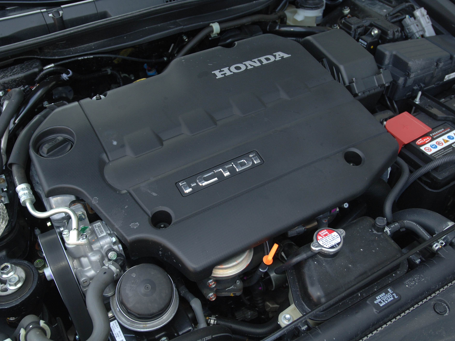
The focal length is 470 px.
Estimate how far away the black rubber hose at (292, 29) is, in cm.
143.8
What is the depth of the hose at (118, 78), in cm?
125.1
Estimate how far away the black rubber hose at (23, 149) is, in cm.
101.0
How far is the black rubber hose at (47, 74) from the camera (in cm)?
118.5
